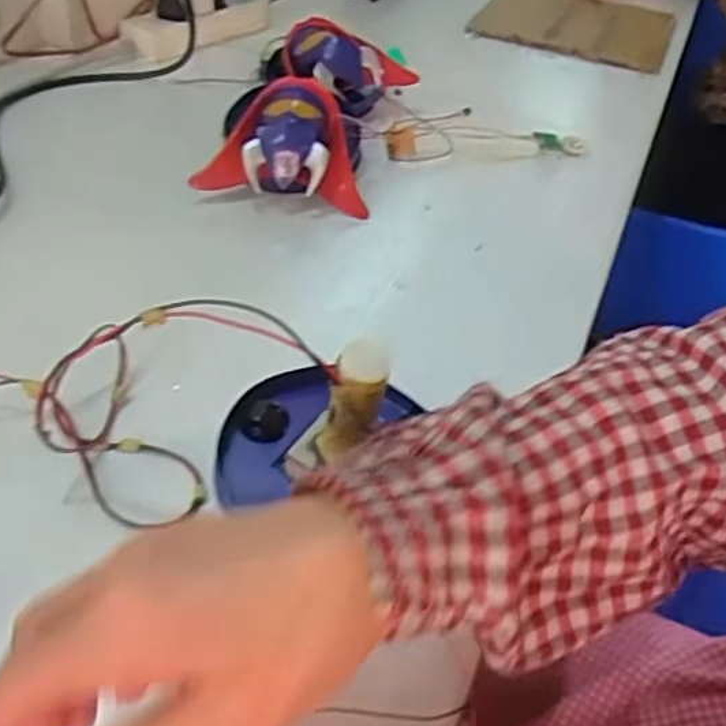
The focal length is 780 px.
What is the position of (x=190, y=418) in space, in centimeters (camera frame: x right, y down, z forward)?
(-9.3, 3.0, 42.0)

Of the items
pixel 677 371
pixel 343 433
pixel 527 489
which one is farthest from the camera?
pixel 343 433

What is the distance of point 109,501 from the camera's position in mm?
381

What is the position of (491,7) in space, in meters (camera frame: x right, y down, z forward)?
(0.152, -0.418, 0.908)

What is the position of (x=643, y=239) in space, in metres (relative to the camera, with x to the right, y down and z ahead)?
(0.293, -0.129, 0.810)

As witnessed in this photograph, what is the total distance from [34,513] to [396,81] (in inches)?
19.48

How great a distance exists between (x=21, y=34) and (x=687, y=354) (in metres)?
0.697

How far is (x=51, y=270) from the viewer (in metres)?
0.550

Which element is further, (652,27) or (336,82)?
(652,27)

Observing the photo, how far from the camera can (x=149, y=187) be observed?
24.24 inches

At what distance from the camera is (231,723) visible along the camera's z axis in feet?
0.700

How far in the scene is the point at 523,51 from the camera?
2.873ft

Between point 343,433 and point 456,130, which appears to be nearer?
point 343,433

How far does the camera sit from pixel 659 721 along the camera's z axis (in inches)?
19.01

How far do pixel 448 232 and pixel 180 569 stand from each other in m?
0.404

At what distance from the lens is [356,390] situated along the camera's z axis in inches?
12.42

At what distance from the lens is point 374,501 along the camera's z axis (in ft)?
0.743

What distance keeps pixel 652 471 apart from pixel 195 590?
15.2cm

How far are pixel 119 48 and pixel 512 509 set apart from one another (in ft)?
2.307

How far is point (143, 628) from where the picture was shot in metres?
0.210

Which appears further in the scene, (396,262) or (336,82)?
(336,82)

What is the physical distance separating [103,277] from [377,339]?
20.2 centimetres

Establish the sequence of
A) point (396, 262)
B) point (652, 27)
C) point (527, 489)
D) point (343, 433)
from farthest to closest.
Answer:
point (652, 27)
point (396, 262)
point (343, 433)
point (527, 489)
